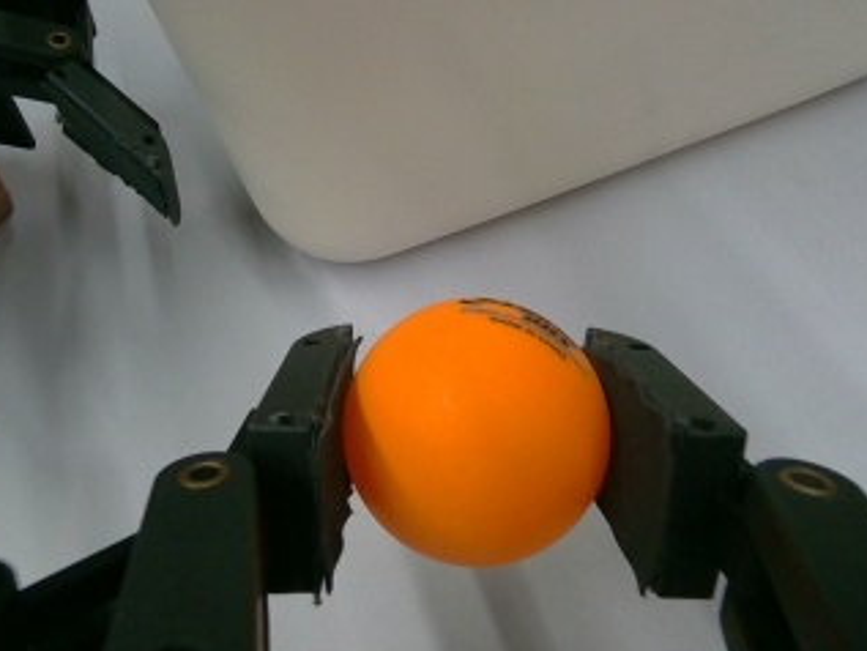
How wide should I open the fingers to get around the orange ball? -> I'd put it at 3.3 centimetres.
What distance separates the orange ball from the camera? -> Around 6.4 centimetres.
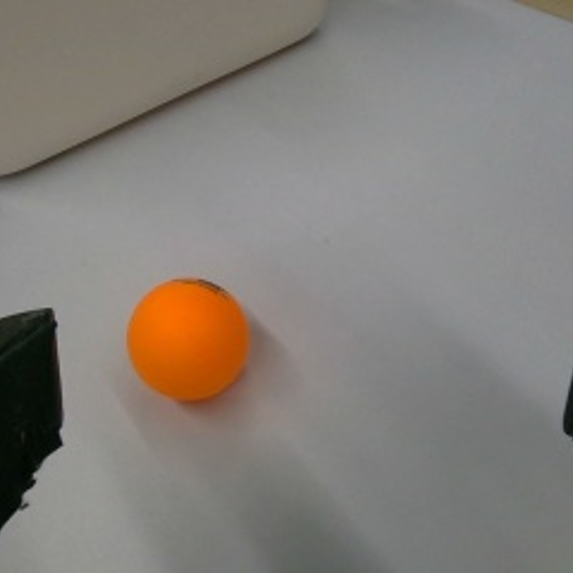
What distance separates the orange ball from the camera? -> Around 15.9 centimetres.
